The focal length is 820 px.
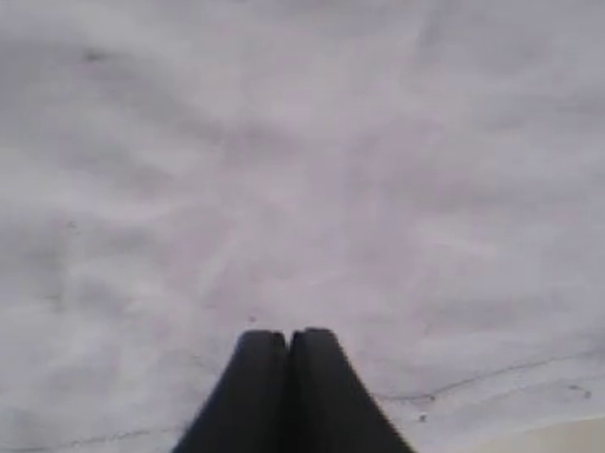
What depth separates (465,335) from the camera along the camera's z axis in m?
0.205

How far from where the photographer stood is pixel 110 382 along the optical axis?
20.1cm

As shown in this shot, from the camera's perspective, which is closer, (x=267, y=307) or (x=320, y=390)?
(x=320, y=390)

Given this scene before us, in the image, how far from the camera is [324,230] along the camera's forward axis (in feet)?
0.617

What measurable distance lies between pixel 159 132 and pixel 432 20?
2.43 inches

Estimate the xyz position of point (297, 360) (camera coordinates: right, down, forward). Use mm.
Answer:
(-1, 17, 106)

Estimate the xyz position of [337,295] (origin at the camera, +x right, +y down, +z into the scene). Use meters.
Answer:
(0.008, 0.016, 0.196)

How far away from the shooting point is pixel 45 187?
0.578 ft

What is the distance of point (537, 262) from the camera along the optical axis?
198 mm

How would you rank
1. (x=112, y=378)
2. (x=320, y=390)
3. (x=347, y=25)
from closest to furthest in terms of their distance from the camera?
(x=320, y=390)
(x=347, y=25)
(x=112, y=378)

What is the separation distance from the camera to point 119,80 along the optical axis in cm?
16.7

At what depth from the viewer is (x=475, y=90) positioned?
0.176m

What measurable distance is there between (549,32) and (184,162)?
0.269 ft

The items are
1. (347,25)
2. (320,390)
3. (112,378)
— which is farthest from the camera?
(112,378)

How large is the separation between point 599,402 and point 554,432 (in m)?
0.014

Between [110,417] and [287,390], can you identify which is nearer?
[287,390]

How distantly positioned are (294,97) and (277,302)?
5.1 centimetres

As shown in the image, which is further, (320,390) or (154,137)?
(154,137)

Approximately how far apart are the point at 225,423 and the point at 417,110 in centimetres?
10.3

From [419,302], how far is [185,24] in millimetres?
86

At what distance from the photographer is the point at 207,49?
166mm

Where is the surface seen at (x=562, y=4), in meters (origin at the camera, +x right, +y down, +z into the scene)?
(0.054, -0.046, 0.169)

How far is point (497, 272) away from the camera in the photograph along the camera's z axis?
0.198 metres
